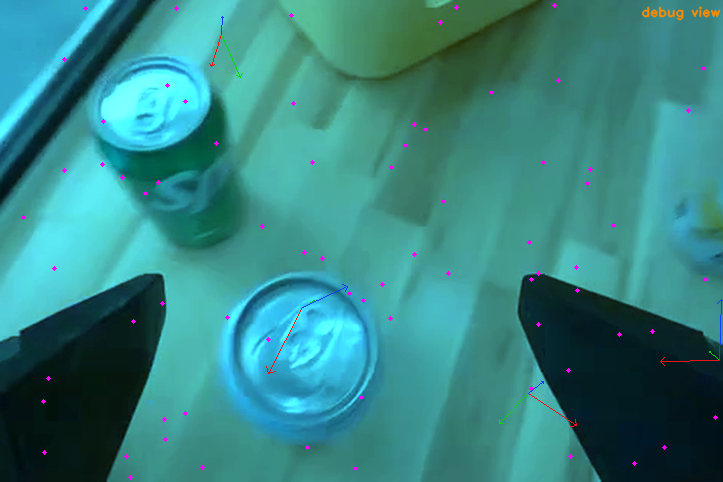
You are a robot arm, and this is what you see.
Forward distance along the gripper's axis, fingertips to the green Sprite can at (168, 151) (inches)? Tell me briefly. 4.7 inches or so.
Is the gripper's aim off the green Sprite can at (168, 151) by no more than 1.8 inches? no
